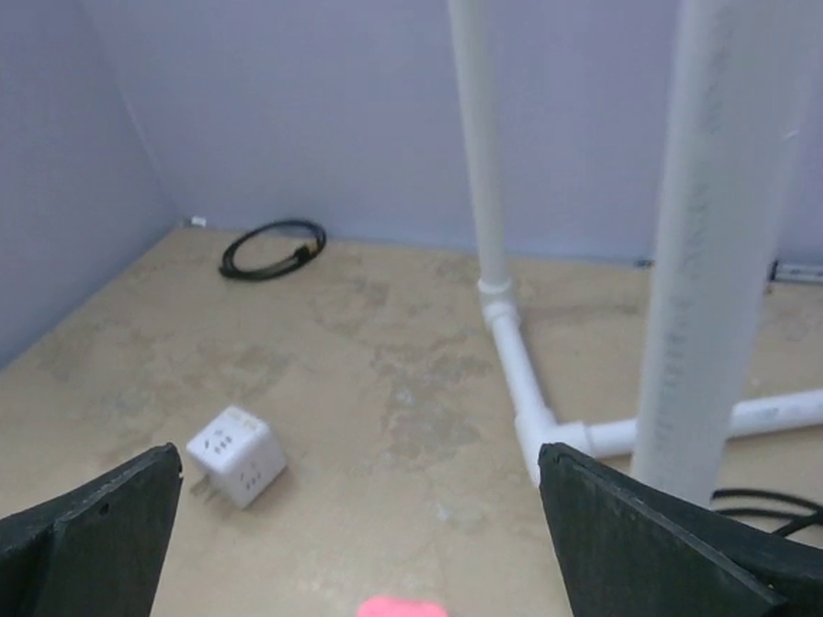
| L/R of the plug @ <233, 448> w.r.t. gripper | Left. |
| jaw tip to the pipe @ <752, 30> distance | 115 mm. |
| the plug @ <233, 448> along-axis distance ahead of gripper | 196 mm. |
